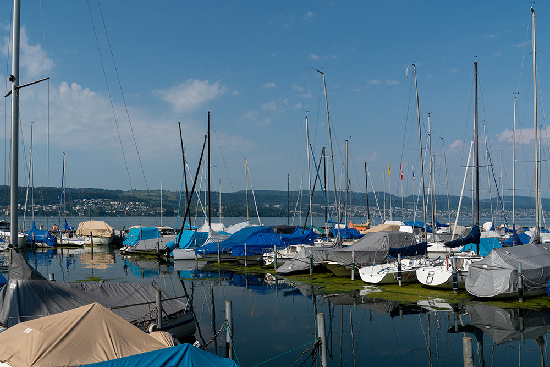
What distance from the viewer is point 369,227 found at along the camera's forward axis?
2842 inches

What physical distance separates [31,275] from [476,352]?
589 inches

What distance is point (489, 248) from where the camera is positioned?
3488 cm

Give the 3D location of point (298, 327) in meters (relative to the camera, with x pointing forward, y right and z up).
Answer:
(17.91, 0.98, -6.00)

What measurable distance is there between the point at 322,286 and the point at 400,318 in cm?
837

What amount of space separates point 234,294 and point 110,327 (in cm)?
1509

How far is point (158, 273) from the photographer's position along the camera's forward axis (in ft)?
114

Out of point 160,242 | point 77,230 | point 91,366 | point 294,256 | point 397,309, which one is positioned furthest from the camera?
point 77,230

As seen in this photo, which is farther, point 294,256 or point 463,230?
point 463,230

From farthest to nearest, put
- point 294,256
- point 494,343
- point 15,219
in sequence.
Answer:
point 294,256, point 494,343, point 15,219

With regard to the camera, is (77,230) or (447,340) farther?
(77,230)

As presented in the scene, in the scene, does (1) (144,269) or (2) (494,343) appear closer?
(2) (494,343)

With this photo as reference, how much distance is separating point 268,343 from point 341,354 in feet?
9.06

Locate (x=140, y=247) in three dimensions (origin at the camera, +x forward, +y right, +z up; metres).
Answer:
(49.09, -15.41, -7.38)

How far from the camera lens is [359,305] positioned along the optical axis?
21281 millimetres

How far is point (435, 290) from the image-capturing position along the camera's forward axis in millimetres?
24500

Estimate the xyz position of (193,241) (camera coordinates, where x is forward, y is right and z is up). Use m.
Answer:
(44.88, -8.56, -6.11)

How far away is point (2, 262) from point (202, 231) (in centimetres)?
2034

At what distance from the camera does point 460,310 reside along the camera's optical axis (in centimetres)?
1959

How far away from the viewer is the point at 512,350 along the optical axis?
14.5 meters

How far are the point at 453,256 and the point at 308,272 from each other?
435 inches

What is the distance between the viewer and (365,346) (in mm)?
15375

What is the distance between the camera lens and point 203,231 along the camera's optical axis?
174 feet
